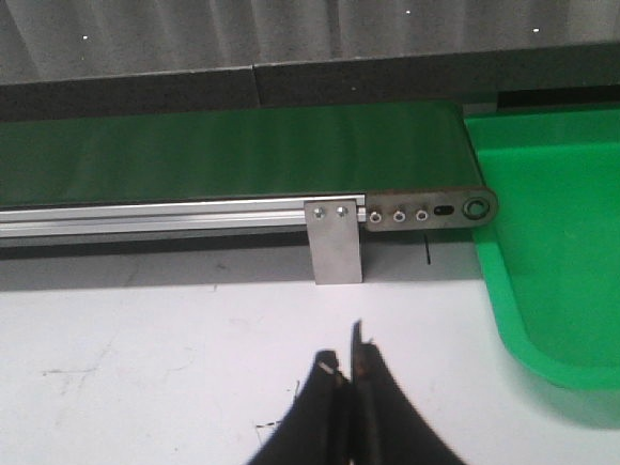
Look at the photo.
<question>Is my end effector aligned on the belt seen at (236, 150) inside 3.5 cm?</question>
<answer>No.</answer>
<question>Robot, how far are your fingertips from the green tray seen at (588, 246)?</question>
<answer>The green tray seen at (588, 246) is located 31.6 cm from the end effector's fingertips.</answer>
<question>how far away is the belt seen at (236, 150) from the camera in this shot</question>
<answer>Looking through the camera, the belt seen at (236, 150) is about 39.5 cm away.</answer>
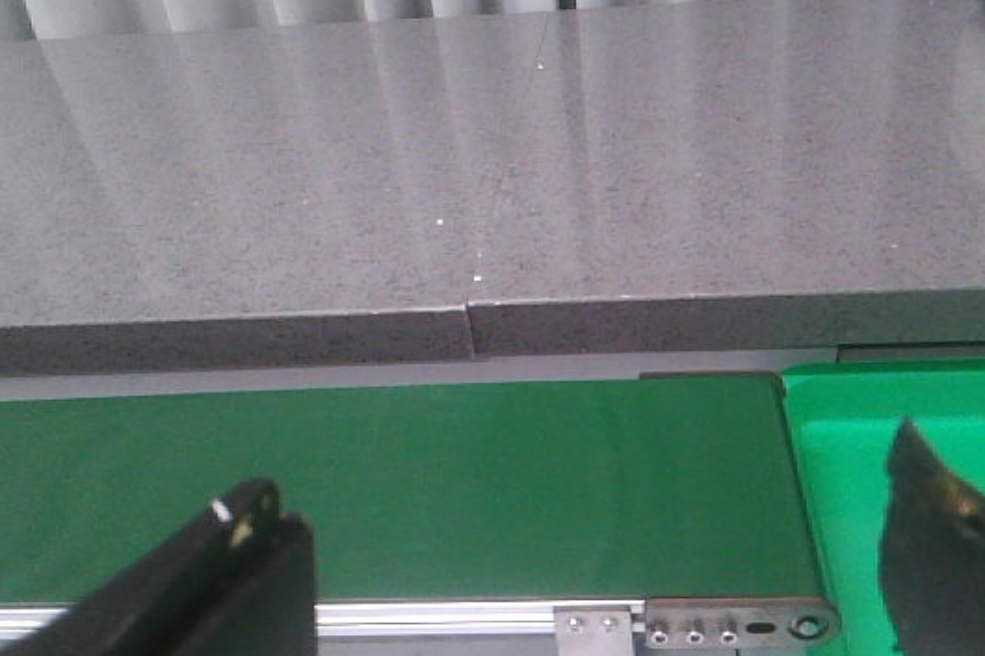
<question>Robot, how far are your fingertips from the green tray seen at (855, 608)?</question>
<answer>The green tray seen at (855, 608) is located 39.7 cm from the end effector's fingertips.</answer>
